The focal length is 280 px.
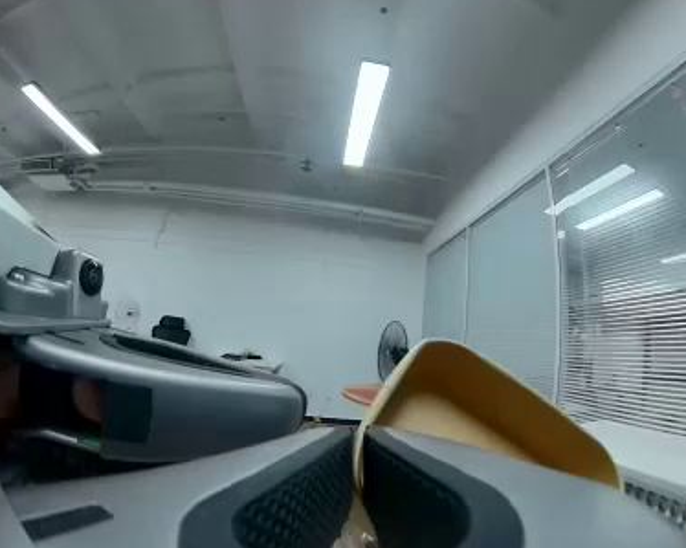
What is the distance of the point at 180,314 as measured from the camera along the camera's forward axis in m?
3.342

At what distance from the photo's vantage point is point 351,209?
3369 mm

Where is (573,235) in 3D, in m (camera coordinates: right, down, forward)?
(1.278, -0.238, 1.251)

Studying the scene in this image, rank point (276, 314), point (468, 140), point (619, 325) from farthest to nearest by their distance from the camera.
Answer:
point (276, 314)
point (468, 140)
point (619, 325)

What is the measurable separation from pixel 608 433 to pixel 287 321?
10.859 feet

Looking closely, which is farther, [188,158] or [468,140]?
[188,158]

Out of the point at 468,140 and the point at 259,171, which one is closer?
the point at 468,140

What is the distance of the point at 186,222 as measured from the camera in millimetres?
3648

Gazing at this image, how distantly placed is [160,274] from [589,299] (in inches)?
173.99

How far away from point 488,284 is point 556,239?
759 mm

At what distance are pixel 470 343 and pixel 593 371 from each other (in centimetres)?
122.7

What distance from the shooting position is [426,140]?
3019mm

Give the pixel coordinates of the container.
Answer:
(494, 404)

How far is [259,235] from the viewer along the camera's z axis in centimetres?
366.2

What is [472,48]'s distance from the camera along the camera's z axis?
1878 millimetres

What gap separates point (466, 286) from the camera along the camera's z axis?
2425mm

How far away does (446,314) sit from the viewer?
2.767 metres

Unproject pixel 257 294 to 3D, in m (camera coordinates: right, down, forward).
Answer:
(-1.091, 0.250, 3.471)
